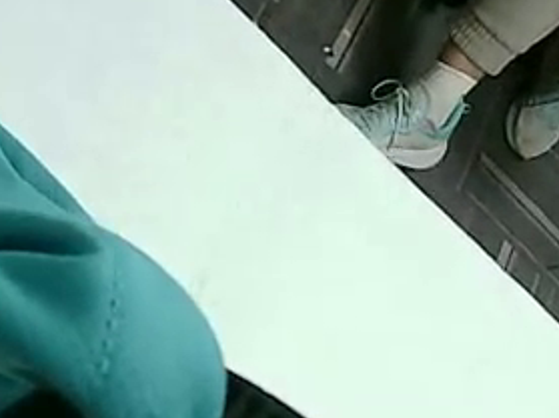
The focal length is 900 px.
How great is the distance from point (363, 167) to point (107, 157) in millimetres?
144

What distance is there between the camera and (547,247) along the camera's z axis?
171.1 cm

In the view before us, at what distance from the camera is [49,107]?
14.70 inches

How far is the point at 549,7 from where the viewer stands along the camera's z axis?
1.333 metres

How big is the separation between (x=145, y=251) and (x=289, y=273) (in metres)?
0.076

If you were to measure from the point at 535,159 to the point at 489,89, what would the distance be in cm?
16.2

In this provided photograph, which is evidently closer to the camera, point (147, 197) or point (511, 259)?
point (147, 197)

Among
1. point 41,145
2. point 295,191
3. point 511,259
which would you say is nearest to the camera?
point 41,145

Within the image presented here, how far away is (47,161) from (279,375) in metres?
0.140

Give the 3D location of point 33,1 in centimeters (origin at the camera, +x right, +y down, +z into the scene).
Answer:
(-10.5, -8.9, 38.3)

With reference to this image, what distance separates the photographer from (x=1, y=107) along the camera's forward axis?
1.185 ft

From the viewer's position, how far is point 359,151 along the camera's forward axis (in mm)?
470

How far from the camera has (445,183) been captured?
1.598m

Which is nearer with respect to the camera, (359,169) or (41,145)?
(41,145)

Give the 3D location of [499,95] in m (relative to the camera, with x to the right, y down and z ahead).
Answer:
(0.413, -0.214, 1.751)

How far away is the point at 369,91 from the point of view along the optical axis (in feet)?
5.215

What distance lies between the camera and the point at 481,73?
140.6 cm

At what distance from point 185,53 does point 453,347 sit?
0.667 feet

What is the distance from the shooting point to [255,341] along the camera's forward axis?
40.3 cm

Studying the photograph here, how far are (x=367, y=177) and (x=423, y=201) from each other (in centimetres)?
3.9

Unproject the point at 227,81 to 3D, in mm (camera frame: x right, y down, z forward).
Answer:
(-25, -61, 432)

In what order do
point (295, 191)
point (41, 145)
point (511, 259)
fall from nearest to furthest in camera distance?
point (41, 145), point (295, 191), point (511, 259)
